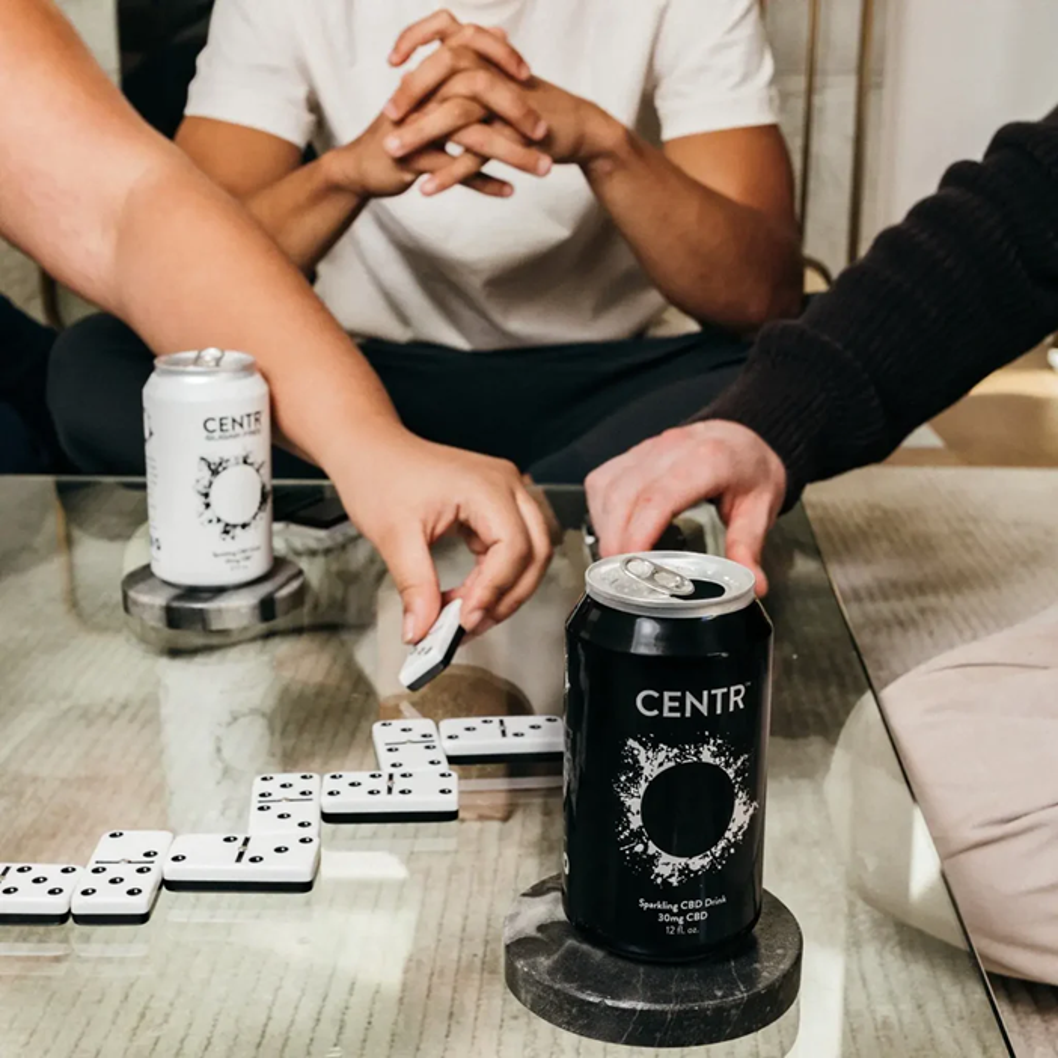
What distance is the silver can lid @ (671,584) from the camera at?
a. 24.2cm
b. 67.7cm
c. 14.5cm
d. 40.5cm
b.
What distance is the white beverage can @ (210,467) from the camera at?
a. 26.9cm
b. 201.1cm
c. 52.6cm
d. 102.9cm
d.
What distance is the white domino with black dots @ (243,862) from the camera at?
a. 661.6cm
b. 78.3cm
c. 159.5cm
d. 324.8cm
b.
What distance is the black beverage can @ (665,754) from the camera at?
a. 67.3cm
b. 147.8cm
a.
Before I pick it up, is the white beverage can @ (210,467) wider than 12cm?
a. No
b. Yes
a.
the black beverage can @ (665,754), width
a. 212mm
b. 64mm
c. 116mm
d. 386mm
b.
